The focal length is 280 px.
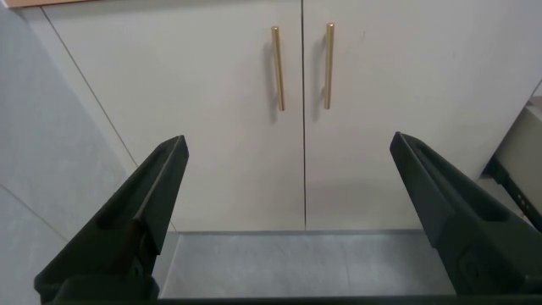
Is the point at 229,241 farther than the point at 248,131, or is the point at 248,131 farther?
the point at 229,241

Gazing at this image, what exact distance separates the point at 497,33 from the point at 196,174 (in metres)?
0.61

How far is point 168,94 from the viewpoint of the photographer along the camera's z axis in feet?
1.62

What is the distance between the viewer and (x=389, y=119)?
0.52 m

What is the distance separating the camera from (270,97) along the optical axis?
49.2cm

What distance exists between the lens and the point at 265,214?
2.484 feet

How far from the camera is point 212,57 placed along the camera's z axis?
44.1 cm

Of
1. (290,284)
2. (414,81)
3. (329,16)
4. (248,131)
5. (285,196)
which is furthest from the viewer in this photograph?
(290,284)

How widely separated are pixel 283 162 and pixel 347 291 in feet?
1.49

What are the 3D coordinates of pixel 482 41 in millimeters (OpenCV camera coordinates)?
(321, -171, 414)

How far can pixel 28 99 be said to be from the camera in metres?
0.42

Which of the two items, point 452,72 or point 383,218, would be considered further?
point 383,218

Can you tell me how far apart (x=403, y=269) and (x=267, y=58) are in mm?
738

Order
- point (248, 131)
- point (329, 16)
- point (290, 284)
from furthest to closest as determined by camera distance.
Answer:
point (290, 284), point (248, 131), point (329, 16)

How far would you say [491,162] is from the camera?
63.0cm

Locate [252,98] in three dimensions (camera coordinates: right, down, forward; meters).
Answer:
(-0.031, -0.100, 0.495)

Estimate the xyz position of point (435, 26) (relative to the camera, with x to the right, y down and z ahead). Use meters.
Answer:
(0.241, -0.186, 0.399)

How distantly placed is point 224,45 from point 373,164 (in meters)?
0.40

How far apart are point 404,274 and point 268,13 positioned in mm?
797

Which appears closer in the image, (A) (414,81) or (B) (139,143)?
(A) (414,81)

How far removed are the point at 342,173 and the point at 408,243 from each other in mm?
431

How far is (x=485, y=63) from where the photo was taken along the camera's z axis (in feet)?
1.44

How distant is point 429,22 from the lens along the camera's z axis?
396mm
